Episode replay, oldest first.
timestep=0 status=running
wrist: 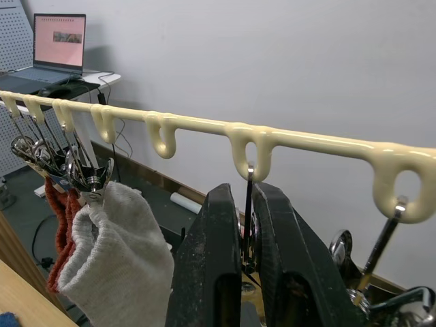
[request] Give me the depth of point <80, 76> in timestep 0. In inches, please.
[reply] Approximately 42.6 inches.
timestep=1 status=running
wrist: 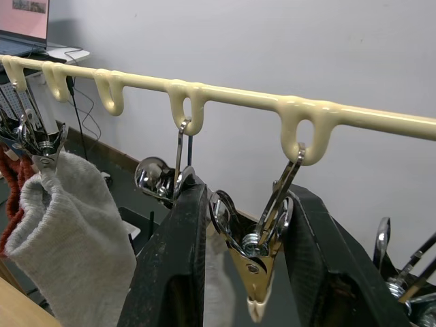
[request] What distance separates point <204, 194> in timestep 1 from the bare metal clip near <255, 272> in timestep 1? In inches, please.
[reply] Approximately 1.4 inches.
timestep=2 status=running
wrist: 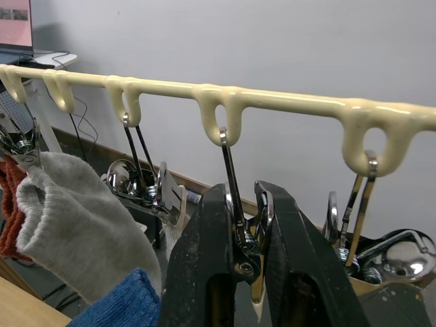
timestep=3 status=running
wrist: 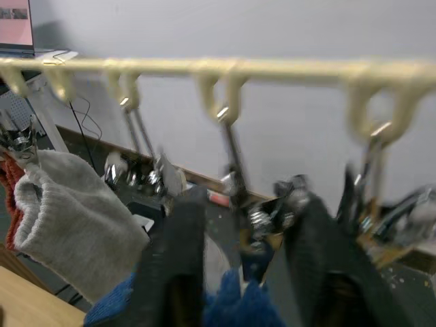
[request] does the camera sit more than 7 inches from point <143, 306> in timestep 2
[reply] No.
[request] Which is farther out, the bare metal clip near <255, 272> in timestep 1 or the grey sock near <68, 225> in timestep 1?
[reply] The grey sock.
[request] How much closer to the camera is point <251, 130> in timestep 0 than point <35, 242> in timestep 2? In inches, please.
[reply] 2.3 inches.
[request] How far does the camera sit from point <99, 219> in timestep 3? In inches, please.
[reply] Approximately 7.4 inches.
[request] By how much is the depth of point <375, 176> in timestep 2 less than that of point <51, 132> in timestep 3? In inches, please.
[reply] 39.2 inches.
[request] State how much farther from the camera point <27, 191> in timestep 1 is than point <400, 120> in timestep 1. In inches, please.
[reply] Approximately 2.9 inches.
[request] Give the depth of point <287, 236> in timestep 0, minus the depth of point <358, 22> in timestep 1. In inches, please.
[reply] -22.1 inches.
